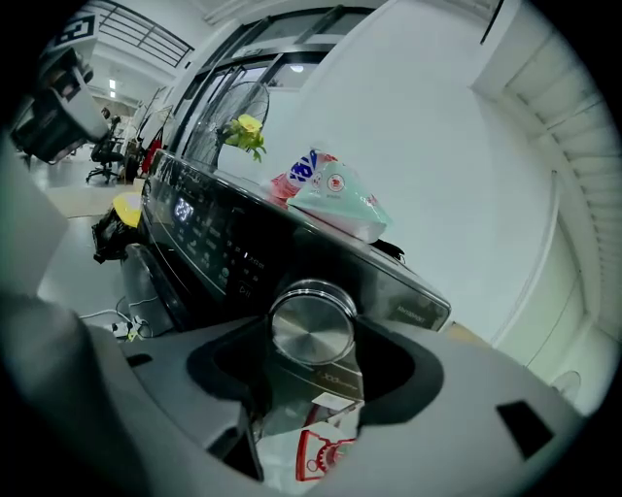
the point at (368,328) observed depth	7.2 cm
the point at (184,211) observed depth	13.9 cm
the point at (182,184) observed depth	14.2 cm
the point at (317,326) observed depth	8.8 cm
